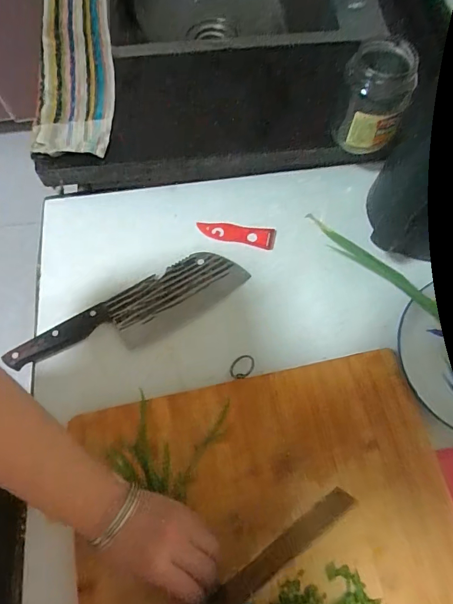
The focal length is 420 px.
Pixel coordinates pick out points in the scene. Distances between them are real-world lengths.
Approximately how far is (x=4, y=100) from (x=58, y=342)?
129.7 cm

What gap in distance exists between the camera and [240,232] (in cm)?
57.1

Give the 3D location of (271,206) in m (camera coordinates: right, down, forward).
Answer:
(0.062, -0.131, 0.584)

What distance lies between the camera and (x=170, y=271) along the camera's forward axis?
54.7cm

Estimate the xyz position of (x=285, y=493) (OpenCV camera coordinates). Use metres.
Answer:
(0.058, 0.190, 0.421)

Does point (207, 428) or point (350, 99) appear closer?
point (207, 428)

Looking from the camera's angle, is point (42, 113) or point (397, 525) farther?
point (42, 113)

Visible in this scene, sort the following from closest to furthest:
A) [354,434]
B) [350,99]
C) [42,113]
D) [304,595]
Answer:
[304,595], [354,434], [350,99], [42,113]

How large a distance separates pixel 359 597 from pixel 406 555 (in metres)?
0.06

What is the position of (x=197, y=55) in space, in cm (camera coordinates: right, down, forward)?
(-4.2, -36.5, 62.9)

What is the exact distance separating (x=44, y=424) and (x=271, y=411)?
226 millimetres

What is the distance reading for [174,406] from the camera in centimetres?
45.5

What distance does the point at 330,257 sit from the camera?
0.53 m

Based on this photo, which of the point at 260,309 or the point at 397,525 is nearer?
the point at 397,525

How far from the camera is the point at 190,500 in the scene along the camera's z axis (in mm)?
420

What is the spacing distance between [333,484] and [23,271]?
121.4 cm

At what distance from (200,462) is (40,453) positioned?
16.8 cm

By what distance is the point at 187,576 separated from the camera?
35.2cm

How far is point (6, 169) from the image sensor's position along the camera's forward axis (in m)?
1.58

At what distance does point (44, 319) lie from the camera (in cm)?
54.9

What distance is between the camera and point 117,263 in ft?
1.88

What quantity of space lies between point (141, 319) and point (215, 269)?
0.11 metres

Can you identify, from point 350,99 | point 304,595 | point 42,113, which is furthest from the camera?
point 42,113
